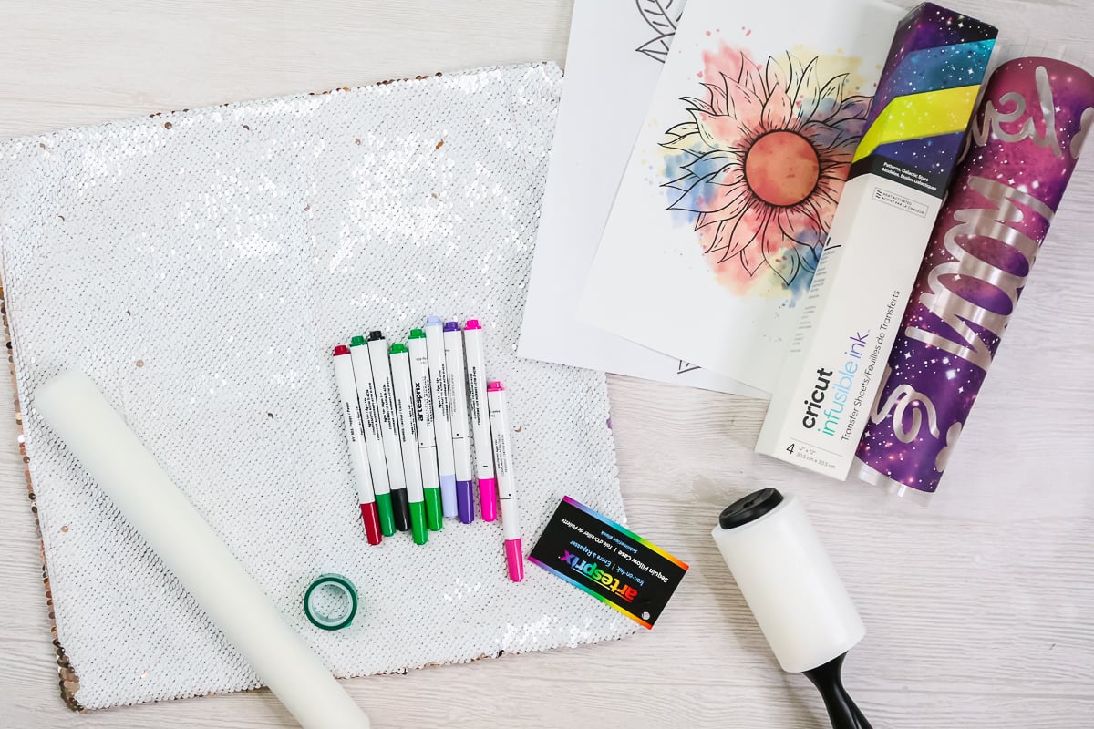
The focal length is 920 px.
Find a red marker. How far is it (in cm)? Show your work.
Location: (356, 440)
Edges: (339, 344), (374, 543)
Apparent size = √((374 - 339)² + (543 - 344)²) = 202 px
Physical size ≈ 13.5 cm
Distance from the camera = focal length · physical size / apparent size = 920 · 13.5 / 202 = 61.5 cm
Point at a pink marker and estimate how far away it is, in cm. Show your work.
Location: (479, 420)
Edges: (470, 319), (490, 520)
Apparent size = √((490 - 470)² + (520 - 319)²) = 202 px
Physical size ≈ 13.7 cm
Distance from the camera = focal length · physical size / apparent size = 920 · 13.7 / 202 = 62.4 cm
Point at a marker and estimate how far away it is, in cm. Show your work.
Location: (459, 420)
Edges: (450, 322), (469, 522)
Apparent size = √((469 - 450)² + (522 - 322)²) = 201 px
Physical size ≈ 13.6 cm
Distance from the camera = focal length · physical size / apparent size = 920 · 13.6 / 201 = 62.2 cm
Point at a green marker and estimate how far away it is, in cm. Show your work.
Location: (373, 433)
Edges: (356, 337), (388, 536)
Apparent size = √((388 - 356)² + (536 - 337)²) = 202 px
Physical size ≈ 13.6 cm
Distance from the camera = focal length · physical size / apparent size = 920 · 13.6 / 202 = 61.9 cm
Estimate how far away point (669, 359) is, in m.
0.636
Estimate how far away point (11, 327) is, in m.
0.616
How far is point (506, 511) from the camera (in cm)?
61.8
